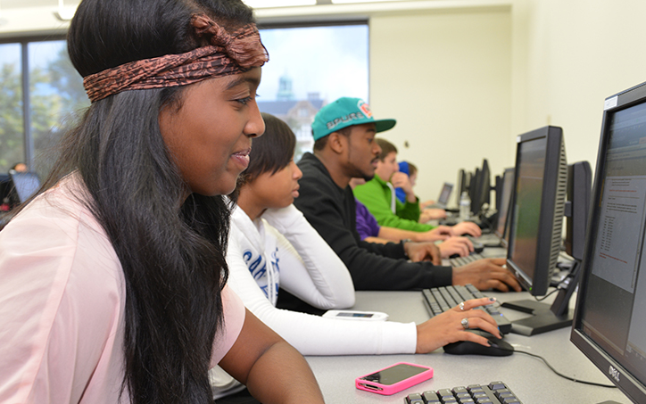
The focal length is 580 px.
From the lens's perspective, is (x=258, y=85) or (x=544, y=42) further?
(x=544, y=42)

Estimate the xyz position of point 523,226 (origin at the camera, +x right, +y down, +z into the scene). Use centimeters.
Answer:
(53, 7, 153)

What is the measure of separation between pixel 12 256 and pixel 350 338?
26.6 inches

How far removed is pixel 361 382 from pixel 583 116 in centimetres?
283

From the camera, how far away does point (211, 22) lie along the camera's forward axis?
73cm

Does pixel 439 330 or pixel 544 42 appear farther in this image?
pixel 544 42

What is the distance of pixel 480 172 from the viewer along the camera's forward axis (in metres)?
4.23

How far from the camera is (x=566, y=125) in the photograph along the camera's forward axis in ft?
12.5

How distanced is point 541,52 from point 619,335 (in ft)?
16.0

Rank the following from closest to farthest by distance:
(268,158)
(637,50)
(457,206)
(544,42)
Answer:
(268,158) → (637,50) → (544,42) → (457,206)

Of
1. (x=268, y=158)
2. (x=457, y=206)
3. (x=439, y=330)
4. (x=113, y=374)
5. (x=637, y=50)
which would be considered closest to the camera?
(x=113, y=374)

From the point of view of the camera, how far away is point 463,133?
6.84 m

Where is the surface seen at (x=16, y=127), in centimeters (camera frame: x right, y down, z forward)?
(-398, -97, 767)

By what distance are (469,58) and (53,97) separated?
207 inches

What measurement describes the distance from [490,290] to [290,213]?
0.65 m

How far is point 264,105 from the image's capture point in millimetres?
7521

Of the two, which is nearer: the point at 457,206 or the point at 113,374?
the point at 113,374

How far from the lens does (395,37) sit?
691 centimetres

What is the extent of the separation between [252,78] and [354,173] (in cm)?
181

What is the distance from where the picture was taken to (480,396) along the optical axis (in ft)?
2.47

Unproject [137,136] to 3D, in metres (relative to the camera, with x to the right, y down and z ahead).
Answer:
(-0.22, -0.08, 0.69)

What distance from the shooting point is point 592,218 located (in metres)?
0.83

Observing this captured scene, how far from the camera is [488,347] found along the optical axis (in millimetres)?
1077
